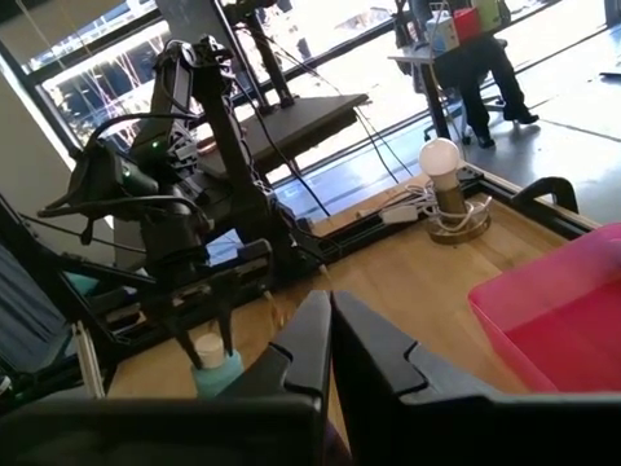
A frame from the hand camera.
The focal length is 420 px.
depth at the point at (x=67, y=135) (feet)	11.3
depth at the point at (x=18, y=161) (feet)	10.5
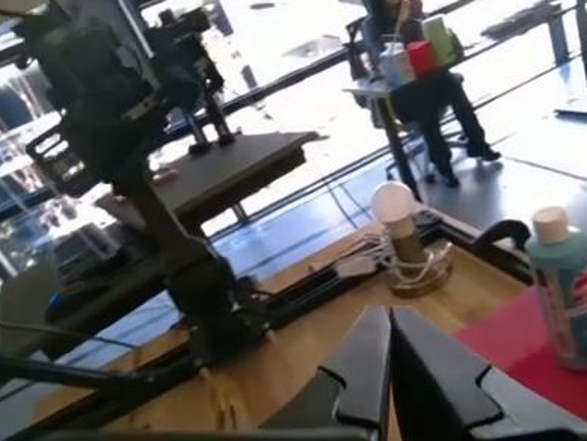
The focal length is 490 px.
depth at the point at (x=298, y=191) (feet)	12.4
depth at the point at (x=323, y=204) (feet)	12.0
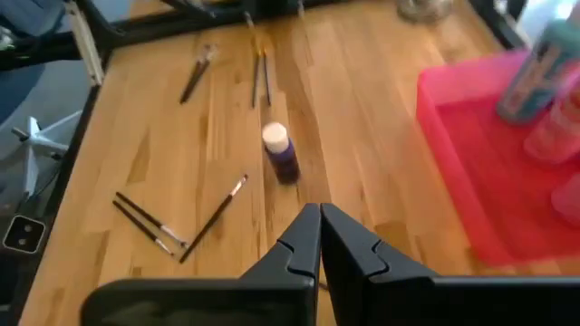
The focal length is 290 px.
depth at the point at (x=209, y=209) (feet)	1.3
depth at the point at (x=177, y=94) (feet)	1.7
